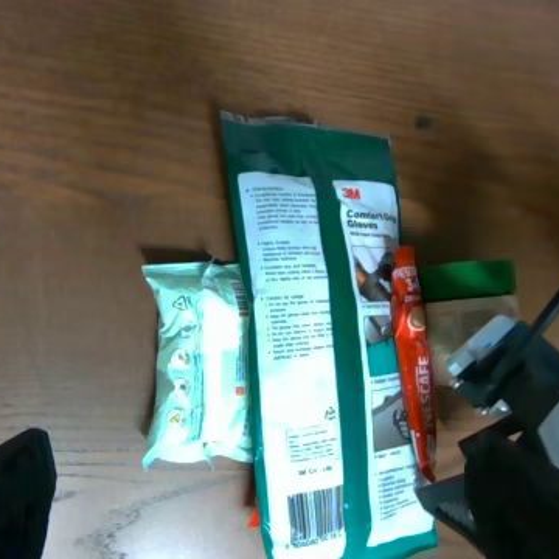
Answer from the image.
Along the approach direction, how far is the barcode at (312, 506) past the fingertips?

In the pointing direction, the distance still to close between the jaws and the barcode at (312, 506) is 13 centimeters.

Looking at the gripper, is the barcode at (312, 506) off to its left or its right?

The barcode at (312, 506) lies to the gripper's right.

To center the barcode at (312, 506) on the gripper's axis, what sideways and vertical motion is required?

The sideways and vertical offset from the gripper's axis to the barcode at (312, 506) is 3 centimeters right and 17 centimeters down.

